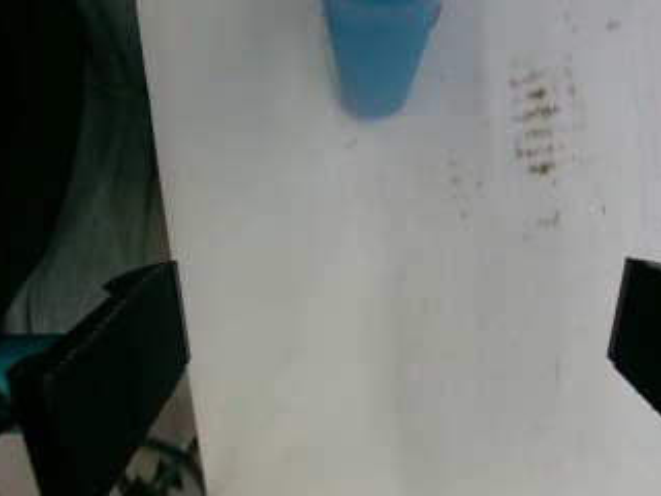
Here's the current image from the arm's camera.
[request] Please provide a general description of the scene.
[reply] A pale, stained surface fills most of the view, with a blue tapered object near its upper edge. Dark gripper jaws enter from the left and right sides, and dark fabric is visible beyond the left edge of the surface.
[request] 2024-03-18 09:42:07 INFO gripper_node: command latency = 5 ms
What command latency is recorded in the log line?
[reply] The recorded command latency is 5 ms.
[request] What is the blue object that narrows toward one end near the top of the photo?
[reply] A blue cup-like object
[request] Find the depth of point x=164, y=418. Report lengths in cm.
[reply] 104.1 centimeters.
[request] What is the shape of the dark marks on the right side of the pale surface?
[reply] The marks form a roughly vertical column of short, uneven horizontal streaks and spots.
